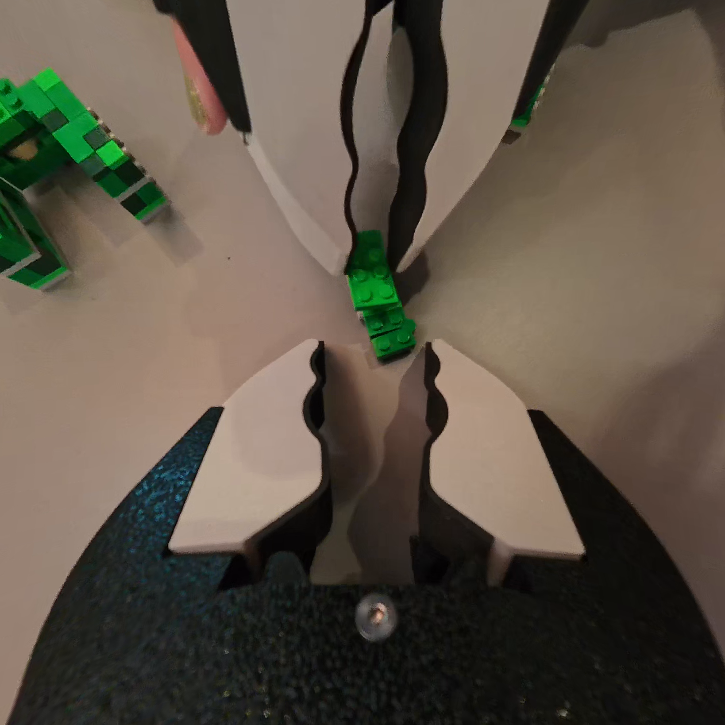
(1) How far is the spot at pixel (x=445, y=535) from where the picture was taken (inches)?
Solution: Estimated at 2.8 inches.
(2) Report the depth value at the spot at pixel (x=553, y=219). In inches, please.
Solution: I'd say 6.2 inches.
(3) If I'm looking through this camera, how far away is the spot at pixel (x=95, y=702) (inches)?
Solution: Looks like 1.7 inches.
